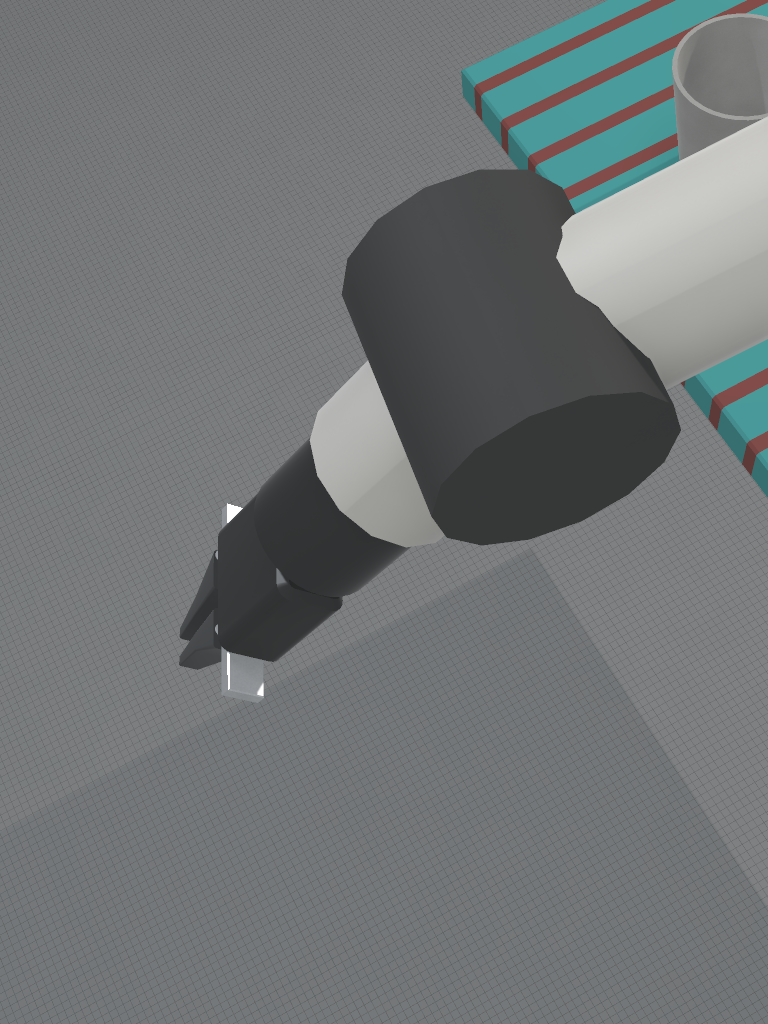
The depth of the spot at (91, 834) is 1.71 m.
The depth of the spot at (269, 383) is 1.96 m.
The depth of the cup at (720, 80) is 0.97 m.
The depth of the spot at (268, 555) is 0.55 m.
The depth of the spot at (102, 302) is 2.04 m.
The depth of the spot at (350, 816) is 1.69 m.
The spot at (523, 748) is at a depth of 1.71 m.
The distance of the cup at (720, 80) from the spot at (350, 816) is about 0.98 m.
